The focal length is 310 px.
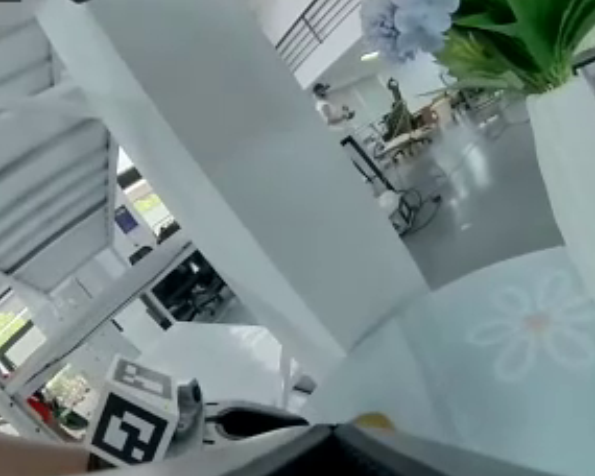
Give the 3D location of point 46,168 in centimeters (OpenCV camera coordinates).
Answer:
(-71.6, -20.8, 78.6)

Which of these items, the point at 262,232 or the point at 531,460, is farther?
the point at 262,232

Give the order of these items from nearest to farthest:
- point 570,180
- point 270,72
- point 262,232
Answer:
point 570,180, point 262,232, point 270,72

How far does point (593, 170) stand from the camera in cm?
17.7

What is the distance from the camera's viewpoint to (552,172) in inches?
8.21

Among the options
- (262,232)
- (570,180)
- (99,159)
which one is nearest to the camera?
(570,180)

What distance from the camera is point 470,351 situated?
30.2 centimetres

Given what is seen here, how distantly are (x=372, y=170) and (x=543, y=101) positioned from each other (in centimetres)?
273.2

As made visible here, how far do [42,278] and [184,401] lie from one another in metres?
1.74

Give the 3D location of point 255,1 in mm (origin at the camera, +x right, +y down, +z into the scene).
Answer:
(-804, -4161, 4915)

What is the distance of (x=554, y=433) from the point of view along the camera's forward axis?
0.17m

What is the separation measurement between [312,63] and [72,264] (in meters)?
5.27

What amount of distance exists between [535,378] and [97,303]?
2.311ft

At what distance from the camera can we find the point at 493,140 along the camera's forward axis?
2.44 metres

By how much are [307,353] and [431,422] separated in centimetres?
31.6

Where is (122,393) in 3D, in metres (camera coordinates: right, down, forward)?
(-0.135, 0.115, 0.209)

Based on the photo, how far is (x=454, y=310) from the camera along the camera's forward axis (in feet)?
1.24

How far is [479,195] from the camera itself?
1.80 metres

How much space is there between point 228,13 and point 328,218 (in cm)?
38.4

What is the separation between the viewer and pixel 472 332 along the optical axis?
12.75 inches

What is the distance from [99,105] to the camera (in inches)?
19.86

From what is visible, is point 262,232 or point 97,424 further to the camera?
point 262,232

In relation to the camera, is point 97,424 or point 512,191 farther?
point 512,191
